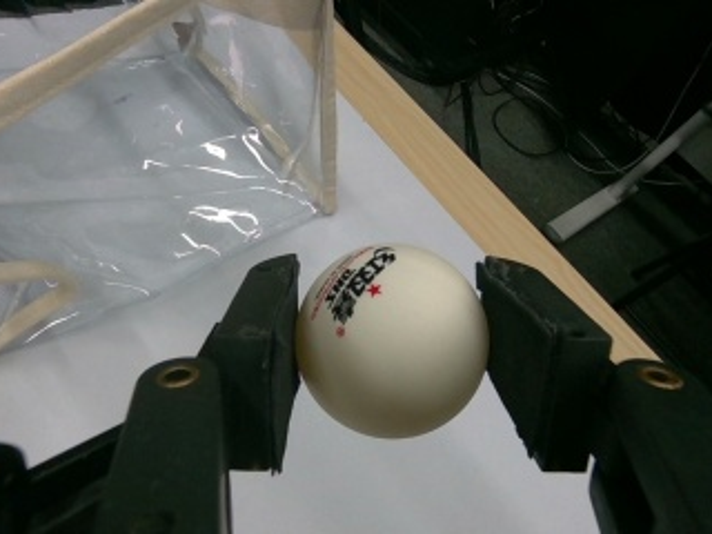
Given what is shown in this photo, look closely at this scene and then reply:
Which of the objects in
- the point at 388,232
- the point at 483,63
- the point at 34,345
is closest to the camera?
the point at 34,345

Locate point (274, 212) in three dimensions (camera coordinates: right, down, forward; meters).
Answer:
(-0.061, -0.041, 0.363)

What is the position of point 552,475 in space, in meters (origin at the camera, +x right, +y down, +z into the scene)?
(0.131, 0.138, 0.321)

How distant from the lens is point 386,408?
8.6 centimetres

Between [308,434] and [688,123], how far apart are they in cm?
147.4

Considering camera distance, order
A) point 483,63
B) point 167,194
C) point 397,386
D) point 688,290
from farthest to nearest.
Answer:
point 483,63
point 688,290
point 167,194
point 397,386

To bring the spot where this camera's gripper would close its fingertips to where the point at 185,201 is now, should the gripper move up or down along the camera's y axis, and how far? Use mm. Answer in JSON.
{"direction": "up", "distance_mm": 53}

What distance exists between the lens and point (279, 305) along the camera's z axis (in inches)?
3.28

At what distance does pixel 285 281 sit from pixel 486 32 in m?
1.78

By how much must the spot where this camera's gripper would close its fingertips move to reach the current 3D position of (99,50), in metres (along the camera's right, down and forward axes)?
(-0.088, -0.074, 0.037)

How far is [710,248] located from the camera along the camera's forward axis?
922mm

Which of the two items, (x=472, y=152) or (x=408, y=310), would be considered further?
(x=472, y=152)

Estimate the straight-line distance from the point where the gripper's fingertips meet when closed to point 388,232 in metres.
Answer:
0.28

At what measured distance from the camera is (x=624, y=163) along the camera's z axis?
1.65 meters

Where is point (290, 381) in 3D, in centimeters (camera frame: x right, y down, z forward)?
(-1.2, 2.1, 8.9)

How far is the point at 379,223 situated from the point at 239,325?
12.58 inches

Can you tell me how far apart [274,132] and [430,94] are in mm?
1328

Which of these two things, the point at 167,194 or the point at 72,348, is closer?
the point at 72,348

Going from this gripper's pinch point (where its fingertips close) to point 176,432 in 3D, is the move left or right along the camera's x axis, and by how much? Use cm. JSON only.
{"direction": "left", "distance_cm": 2.9}

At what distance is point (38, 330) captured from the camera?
27.0cm

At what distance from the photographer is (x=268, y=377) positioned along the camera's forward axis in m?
0.07

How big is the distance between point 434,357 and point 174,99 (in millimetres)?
379

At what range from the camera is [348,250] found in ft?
1.21

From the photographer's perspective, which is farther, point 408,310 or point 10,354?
point 10,354

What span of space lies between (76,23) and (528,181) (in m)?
1.36

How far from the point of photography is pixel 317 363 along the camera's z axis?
0.09 metres

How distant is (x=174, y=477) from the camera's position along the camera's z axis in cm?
5.1
